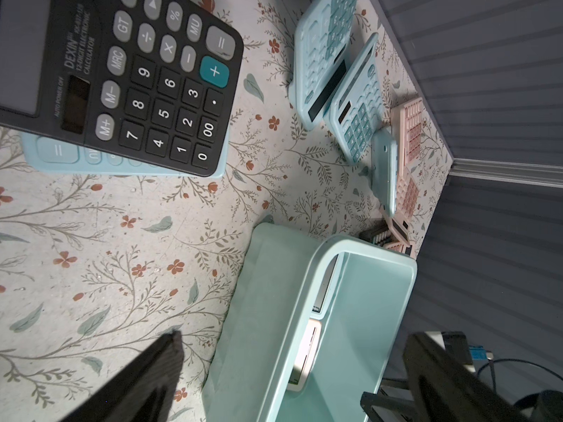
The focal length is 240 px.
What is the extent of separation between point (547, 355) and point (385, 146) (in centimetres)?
60.7

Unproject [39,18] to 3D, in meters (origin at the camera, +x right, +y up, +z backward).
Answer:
(-0.141, 0.105, -0.144)

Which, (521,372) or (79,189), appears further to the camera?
(521,372)

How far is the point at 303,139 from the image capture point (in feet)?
1.11

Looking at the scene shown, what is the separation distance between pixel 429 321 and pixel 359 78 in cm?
67.2

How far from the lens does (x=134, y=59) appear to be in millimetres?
170

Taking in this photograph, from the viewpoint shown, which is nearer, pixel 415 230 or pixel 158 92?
pixel 158 92

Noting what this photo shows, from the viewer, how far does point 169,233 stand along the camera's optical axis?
0.851 feet

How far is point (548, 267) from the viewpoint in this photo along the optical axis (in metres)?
0.54

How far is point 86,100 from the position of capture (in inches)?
6.47

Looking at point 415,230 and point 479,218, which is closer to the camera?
point 415,230

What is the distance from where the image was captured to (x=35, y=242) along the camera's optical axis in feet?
0.66

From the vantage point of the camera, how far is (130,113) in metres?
0.17

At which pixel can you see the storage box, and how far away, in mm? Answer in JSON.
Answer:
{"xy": [264, 292], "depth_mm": 256}

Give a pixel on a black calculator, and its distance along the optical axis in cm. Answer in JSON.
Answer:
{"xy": [106, 79], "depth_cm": 16.7}

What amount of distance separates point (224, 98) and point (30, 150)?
14.4 cm

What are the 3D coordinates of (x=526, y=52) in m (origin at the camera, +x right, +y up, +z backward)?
(0.387, 0.234, -0.359)

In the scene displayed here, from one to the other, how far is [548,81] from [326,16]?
0.44 meters

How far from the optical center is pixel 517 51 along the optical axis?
14.37 inches
